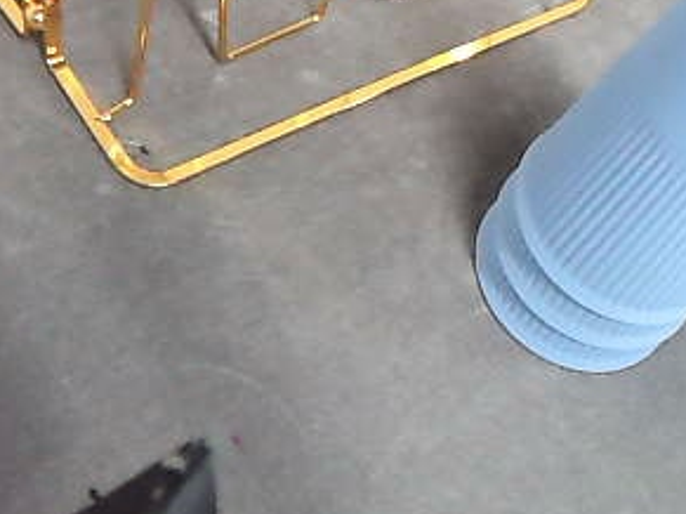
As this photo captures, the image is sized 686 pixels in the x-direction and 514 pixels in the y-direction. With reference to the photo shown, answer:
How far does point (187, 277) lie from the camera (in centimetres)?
37.4

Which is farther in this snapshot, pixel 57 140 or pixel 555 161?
pixel 57 140

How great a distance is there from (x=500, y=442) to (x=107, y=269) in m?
0.143

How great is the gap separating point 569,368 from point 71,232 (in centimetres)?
17.7

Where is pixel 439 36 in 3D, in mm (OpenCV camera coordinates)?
(40, -93, 448)

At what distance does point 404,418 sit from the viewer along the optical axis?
0.366 m

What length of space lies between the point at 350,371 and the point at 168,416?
0.060 metres

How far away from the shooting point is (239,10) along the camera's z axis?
431 mm

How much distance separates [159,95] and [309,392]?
4.92 inches

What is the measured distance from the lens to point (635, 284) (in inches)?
13.17

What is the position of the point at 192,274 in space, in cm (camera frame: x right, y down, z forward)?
(-5.0, 0.6, 37.4)

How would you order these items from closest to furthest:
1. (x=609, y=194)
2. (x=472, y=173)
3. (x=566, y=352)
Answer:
1. (x=609, y=194)
2. (x=566, y=352)
3. (x=472, y=173)

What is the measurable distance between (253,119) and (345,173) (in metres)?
0.039

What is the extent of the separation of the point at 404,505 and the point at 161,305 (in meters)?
0.103

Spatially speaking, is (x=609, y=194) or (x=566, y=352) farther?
(x=566, y=352)

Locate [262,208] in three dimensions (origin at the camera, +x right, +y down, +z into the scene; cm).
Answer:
(-2.8, -1.7, 39.2)

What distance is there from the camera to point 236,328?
36.9 centimetres

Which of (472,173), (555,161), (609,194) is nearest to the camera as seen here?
(609,194)

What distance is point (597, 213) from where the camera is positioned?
0.327m

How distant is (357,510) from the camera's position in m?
0.348

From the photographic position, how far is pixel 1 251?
0.365 metres

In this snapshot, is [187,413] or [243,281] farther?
[243,281]

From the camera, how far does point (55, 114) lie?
393mm
